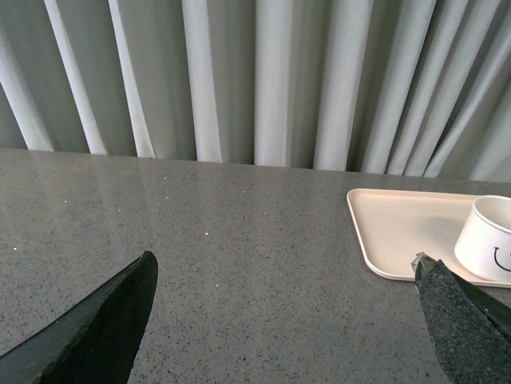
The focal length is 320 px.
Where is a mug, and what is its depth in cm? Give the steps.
Pixel: (483, 244)
Endpoints: (482, 196), (482, 278)
Size in the image = 278 - 196 = 82 px
True size ≈ 10.9 cm
Depth = focal length × true size / size in the image = 320 × 10.9 / 82 = 42.5 cm
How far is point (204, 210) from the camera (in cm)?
54.6
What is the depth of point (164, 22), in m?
0.584
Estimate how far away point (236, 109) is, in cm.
66.1
